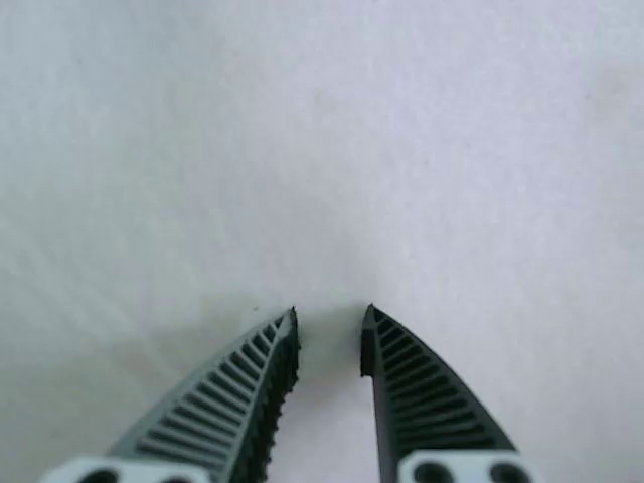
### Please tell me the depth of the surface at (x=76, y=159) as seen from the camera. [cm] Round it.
13

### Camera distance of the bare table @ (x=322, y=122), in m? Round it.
0.13

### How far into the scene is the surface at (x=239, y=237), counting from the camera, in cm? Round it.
14

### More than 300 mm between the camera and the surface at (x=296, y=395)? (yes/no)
no

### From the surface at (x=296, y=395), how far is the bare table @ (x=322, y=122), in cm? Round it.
8

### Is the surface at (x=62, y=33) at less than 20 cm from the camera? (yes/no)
yes

